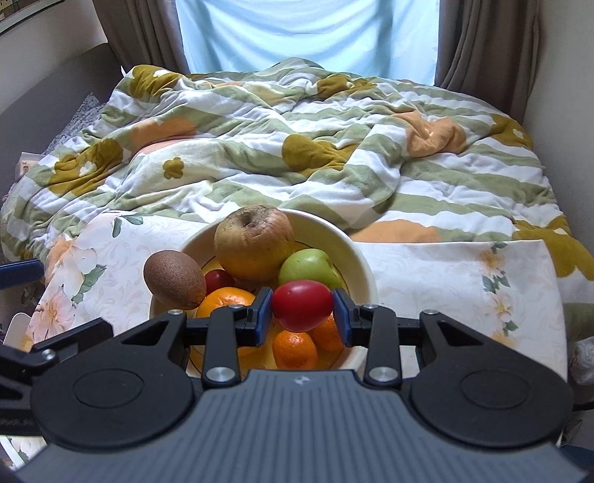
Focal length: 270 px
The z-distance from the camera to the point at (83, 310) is 24.8 centimetres.
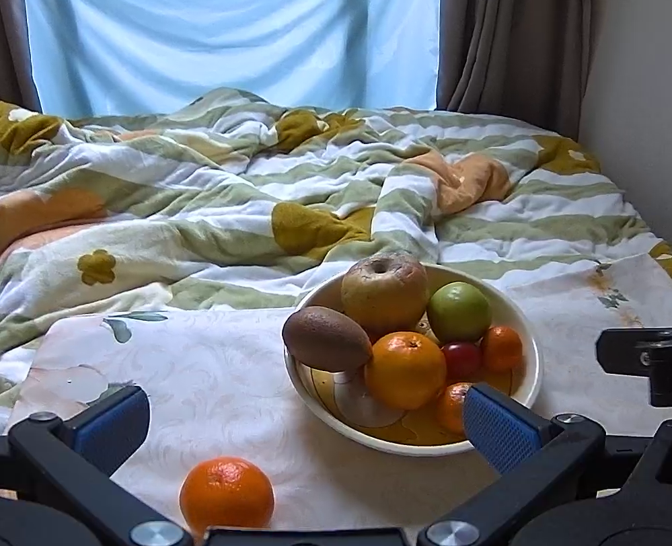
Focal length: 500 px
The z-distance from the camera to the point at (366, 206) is 90.0 centimetres.
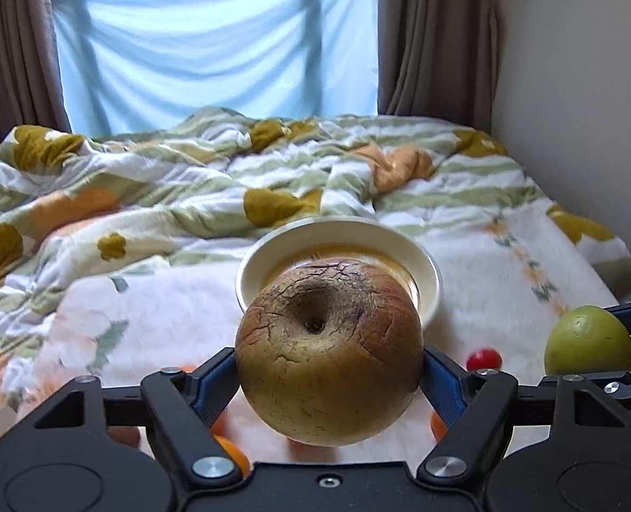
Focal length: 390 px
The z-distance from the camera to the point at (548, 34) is 89.3 centimetres.
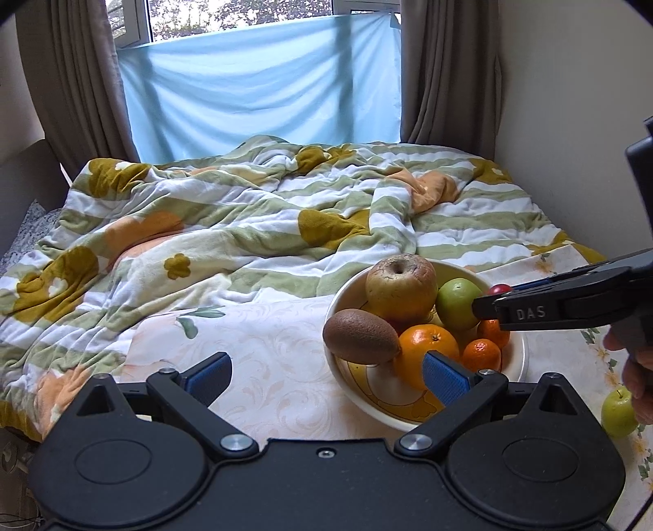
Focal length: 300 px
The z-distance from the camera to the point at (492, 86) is 94.5 centimetres.
